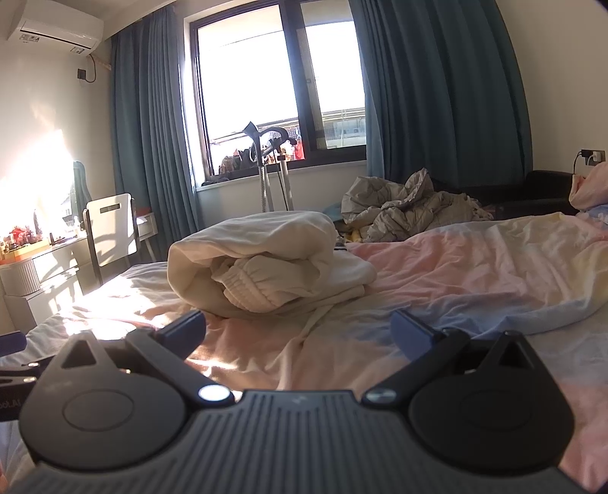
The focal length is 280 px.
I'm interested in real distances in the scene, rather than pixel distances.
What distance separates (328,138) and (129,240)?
143.1 cm

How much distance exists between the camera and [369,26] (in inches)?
53.39

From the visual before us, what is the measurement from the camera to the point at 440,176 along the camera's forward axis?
1578 millimetres

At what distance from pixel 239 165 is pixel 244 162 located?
48mm

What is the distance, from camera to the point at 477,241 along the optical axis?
58.3 centimetres

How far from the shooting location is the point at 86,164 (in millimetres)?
1557

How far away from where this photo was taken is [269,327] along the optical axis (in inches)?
16.93

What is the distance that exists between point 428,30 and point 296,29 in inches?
36.28

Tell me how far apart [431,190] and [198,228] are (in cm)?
147.6

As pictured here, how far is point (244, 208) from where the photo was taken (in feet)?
6.18

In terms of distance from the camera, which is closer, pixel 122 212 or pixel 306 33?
pixel 122 212

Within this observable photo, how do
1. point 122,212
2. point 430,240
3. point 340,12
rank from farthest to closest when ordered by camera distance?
point 340,12 > point 122,212 > point 430,240

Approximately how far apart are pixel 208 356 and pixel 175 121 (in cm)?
183.8

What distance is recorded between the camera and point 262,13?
164.0 centimetres

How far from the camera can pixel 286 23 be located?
5.226ft

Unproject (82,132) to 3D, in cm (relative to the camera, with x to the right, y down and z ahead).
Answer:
(-155.2, -81.4, 148.5)

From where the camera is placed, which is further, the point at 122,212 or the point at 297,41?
the point at 297,41

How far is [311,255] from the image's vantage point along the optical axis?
47.5 cm

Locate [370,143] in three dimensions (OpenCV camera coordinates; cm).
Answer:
(43.0, -60.2, 157.3)

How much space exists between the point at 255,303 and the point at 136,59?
232.4 centimetres

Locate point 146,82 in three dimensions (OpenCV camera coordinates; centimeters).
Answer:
(-113.4, -121.9, 165.3)

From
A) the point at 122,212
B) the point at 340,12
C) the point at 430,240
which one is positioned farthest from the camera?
the point at 340,12

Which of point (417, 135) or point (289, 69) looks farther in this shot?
point (289, 69)
